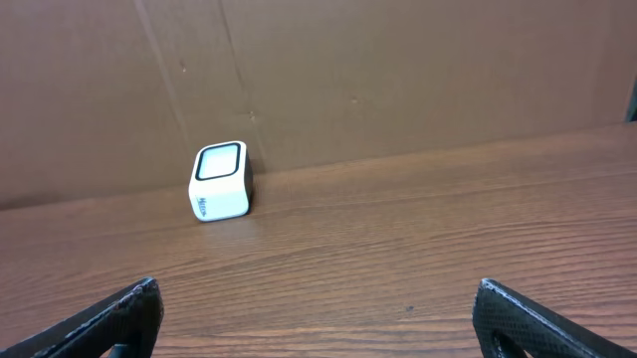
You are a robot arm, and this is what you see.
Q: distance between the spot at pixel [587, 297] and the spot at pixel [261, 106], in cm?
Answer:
52.0 cm.
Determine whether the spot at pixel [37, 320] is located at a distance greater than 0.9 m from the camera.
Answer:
Nope.
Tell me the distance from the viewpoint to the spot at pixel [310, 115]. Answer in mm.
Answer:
598 mm.
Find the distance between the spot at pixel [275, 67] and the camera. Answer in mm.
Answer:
564 mm.
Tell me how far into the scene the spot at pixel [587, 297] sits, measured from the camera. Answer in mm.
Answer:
279 mm.
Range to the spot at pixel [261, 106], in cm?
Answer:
59.7 cm.
